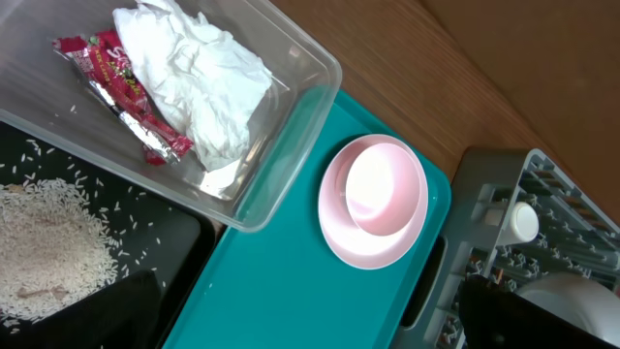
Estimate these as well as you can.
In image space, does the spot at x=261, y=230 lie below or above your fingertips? Above.
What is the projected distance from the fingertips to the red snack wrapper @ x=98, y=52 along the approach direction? Roughly 22.1 cm.
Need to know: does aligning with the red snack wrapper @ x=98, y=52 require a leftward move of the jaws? Yes
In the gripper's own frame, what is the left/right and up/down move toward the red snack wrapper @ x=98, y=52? Left 18.6 cm, then up 4.9 cm.
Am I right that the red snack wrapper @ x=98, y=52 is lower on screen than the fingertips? No.
